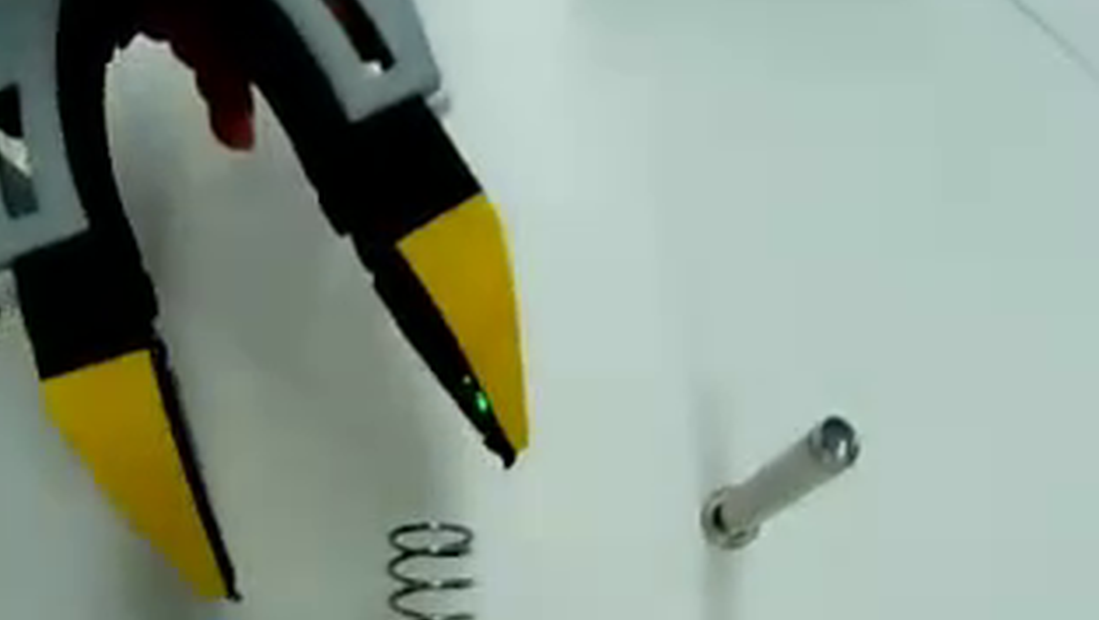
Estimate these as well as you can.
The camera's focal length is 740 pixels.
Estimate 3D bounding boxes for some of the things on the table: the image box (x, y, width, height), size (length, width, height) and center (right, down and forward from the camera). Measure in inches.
silver metal pin: [700, 417, 161, 133], [0.5, 0.5, 2.3], [2.1, 1.7, 6.5] in

